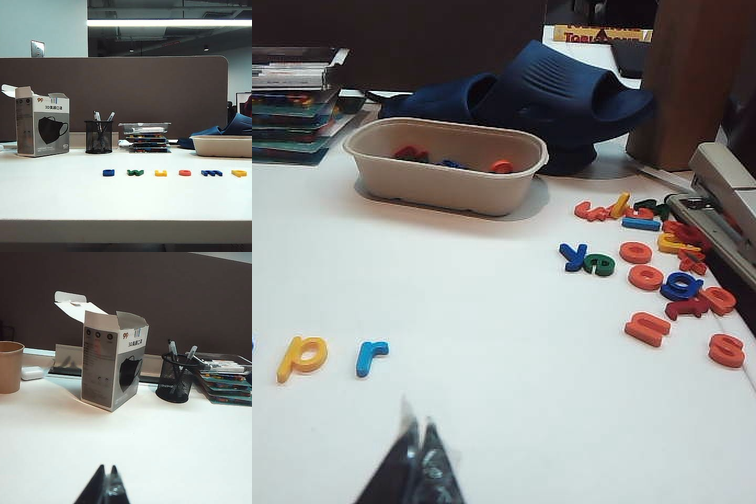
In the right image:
Query: From the wrist camera, does the blue slipper at [548, 100] show up left or right of the gripper?
Result: Right.
Query: How far does the stapler at [745, 212] lie from the point of view of this shot? Measure in centimetres.
Result: Around 38.1 centimetres.
Query: In which direction and by how much should the end effector translate sideways to align with the light blue letter at [370, 356]? Measure in centimetres.
Result: 5.1 centimetres left.
Query: Along the gripper's forward direction, how far do the fingertips have left to the light blue letter at [370, 356]? Measure in centimetres.
Result: Around 15.2 centimetres.
Query: lateral delta fingertips to the stapler at [745, 212]
Measure in centimetres.
Result: 21.5 centimetres right.
